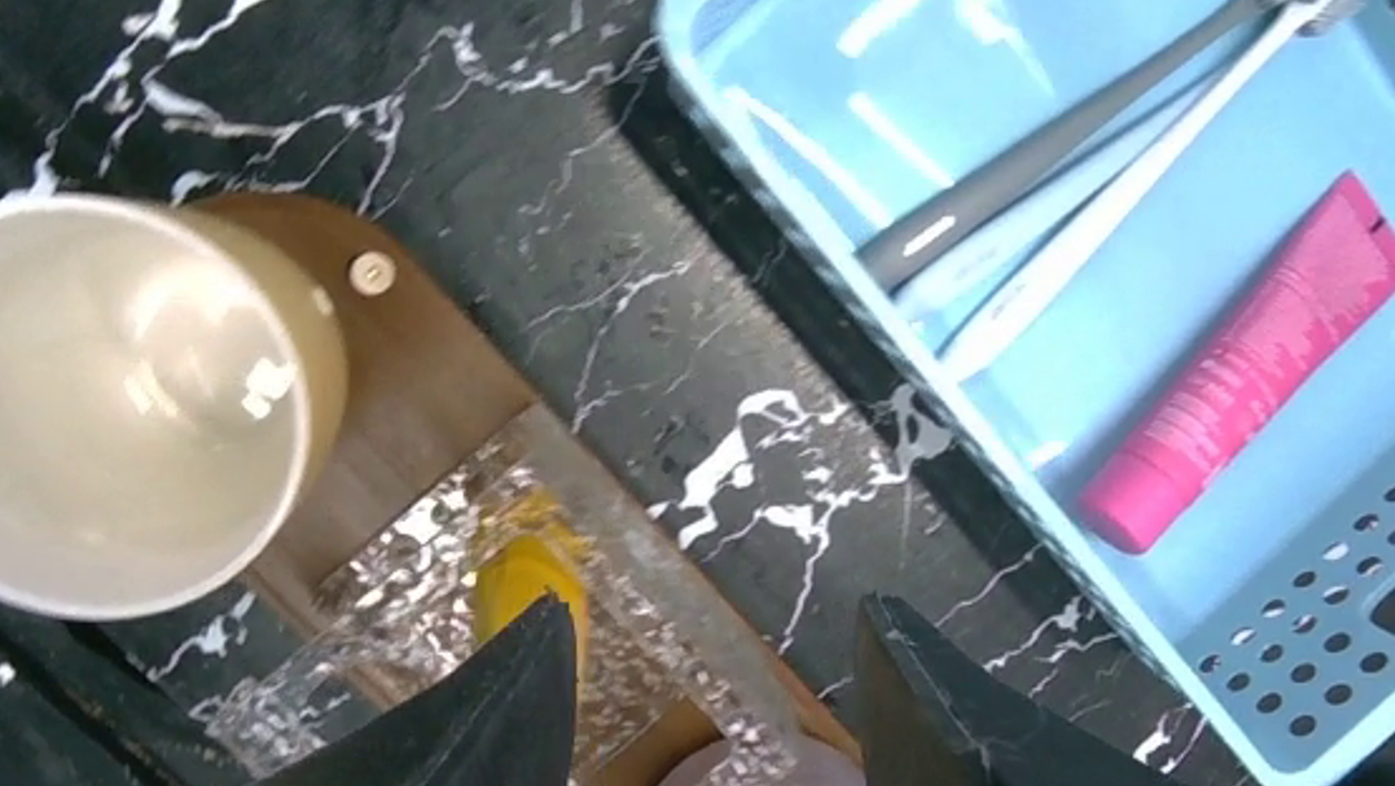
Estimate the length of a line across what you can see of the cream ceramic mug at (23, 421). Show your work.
Actual size ≈ 7.7 cm
Edges: (13, 602), (37, 197)
Size in pixels = √((37 − 13)² + (602 − 197)²) = 406 px
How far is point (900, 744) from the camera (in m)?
0.113
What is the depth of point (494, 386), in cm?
31.7
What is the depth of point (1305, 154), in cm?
36.9
